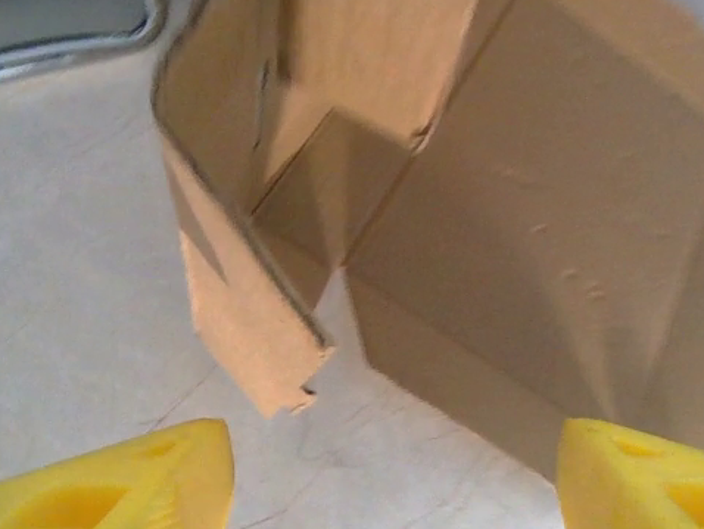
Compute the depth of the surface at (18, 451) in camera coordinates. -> Its depth is about 0.186 metres.
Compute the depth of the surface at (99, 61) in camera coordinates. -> Its depth is about 0.221 metres.
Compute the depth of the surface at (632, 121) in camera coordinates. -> Its depth is about 0.286 metres.
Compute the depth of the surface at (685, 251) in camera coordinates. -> Its depth is about 0.271 metres.
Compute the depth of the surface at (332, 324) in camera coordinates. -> Its depth is about 0.220 metres.
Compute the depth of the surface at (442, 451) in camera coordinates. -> Its depth is about 0.217 metres.
